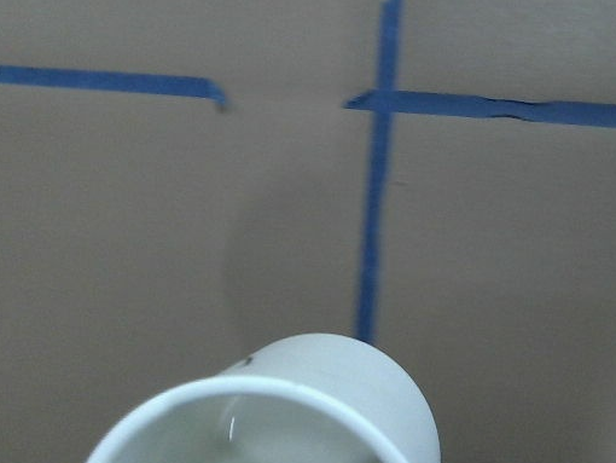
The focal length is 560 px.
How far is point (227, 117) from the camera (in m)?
0.276
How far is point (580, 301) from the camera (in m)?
0.246
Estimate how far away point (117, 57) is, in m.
0.287
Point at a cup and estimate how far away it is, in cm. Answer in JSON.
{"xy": [319, 398], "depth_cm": 15.8}
